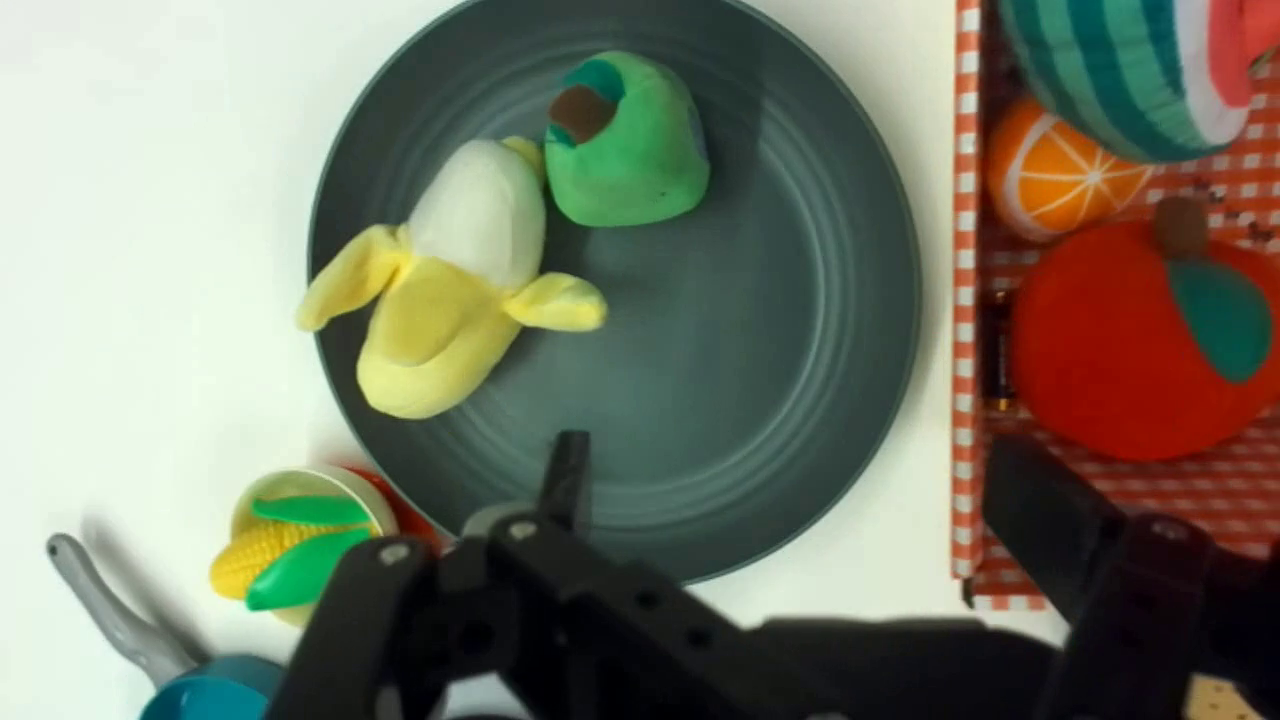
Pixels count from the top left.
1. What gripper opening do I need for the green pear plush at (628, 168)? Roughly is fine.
It's about 56 millimetres across.
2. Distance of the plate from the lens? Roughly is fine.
326 millimetres, roughly.
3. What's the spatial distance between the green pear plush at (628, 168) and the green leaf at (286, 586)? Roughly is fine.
Somewhere around 239 millimetres.
